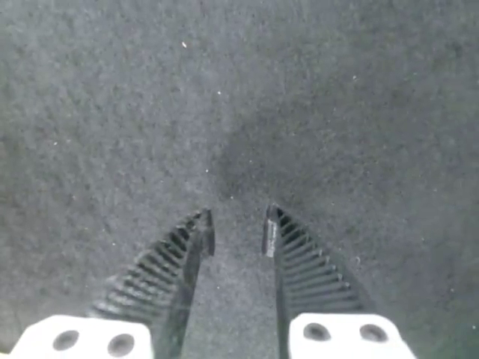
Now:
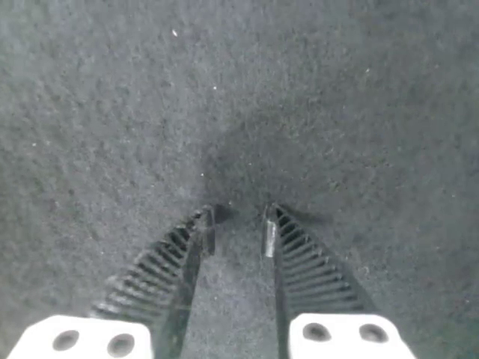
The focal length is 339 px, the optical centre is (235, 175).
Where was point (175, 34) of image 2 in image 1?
[184, 45]
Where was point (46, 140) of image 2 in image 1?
[67, 139]
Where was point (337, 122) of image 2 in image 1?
[329, 123]
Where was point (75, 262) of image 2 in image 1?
[89, 252]
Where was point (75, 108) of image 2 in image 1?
[93, 111]
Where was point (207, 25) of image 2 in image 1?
[213, 37]
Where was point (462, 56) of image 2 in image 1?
[438, 64]
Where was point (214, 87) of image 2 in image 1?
[218, 92]
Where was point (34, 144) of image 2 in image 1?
[55, 143]
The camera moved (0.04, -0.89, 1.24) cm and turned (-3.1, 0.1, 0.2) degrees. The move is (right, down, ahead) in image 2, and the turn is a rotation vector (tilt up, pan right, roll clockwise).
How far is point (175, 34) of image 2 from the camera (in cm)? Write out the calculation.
Same point in image 1: (184, 45)
Lens distortion: small
Without the rotation = (184, 45) rotated by (3.1, -0.1, -0.2) degrees = (182, 24)
Shift in y = 24 - 34 = -10 px
Pixels from centre = 24 - 175 = -151 px
Depth = (focal length * move down - pixels from centre * move ahead) / shift = (339 * (-0.89) - (-151) * 1.24) / (-10) = (-301.71 - (-187.24)) / (-10) = -114.47 / (-10) = 11.4 cm
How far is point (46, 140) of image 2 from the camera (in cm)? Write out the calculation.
Same point in image 1: (67, 139)
Lens distortion: small
Without the rotation = (67, 139) rotated by (3.1, -0.1, -0.2) degrees = (65, 121)
Shift in x = 65 - 46 = 19 px
Pixels from centre = 65 - 235 = -170 px
Depth = (focal length * move right - pixels from centre * move ahead) / shift = (339 * 0.04 - (-170) * 1.24) / 19 = (13.56 - (-210.8)) / 19 = 224.36 / 19 = 11.8 cm
